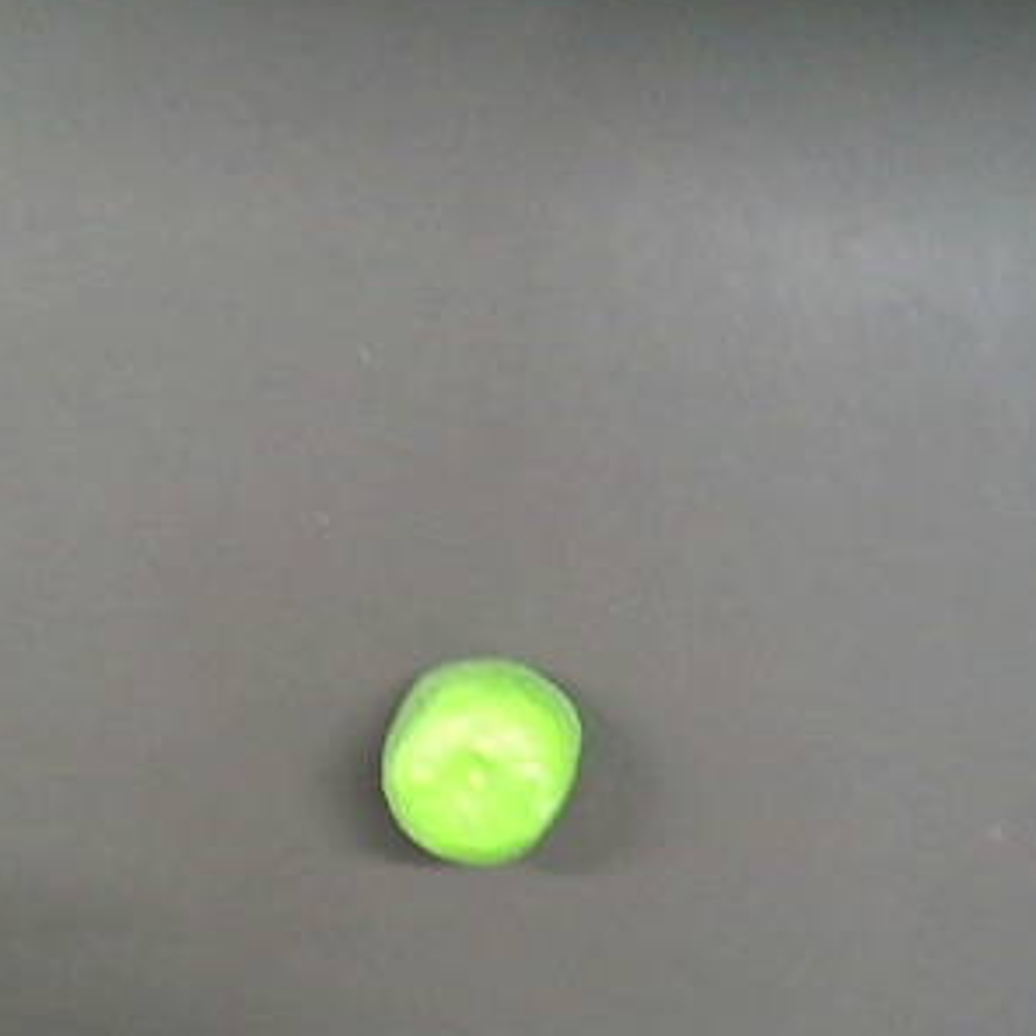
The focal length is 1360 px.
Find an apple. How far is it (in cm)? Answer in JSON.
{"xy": [484, 768], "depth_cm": 46.2}
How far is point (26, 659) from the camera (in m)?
0.537
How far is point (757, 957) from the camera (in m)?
0.547
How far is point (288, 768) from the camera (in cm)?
54.1
